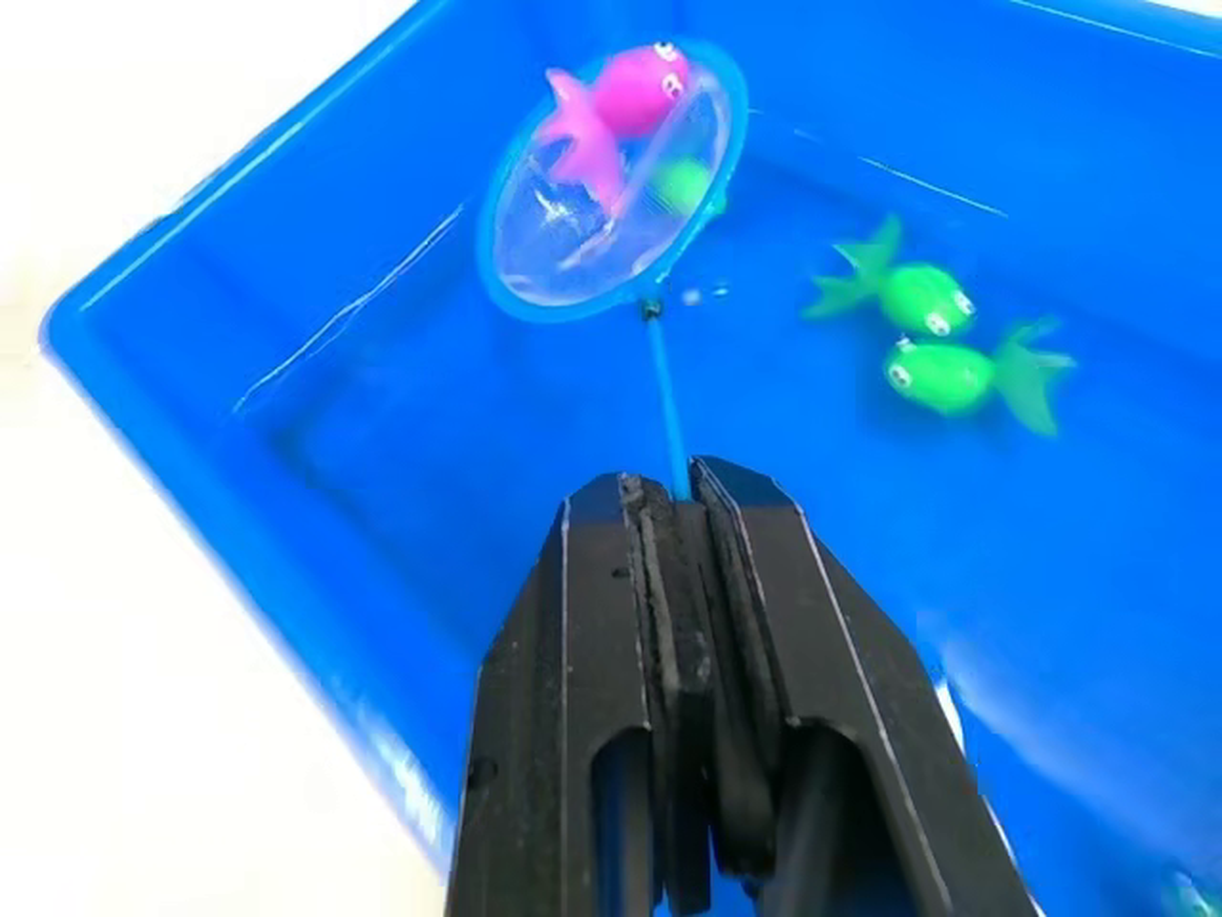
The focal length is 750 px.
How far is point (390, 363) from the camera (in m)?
0.224
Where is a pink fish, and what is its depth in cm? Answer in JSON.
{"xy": [617, 111], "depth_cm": 18.1}
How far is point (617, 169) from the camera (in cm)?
17.8
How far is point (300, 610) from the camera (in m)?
0.132
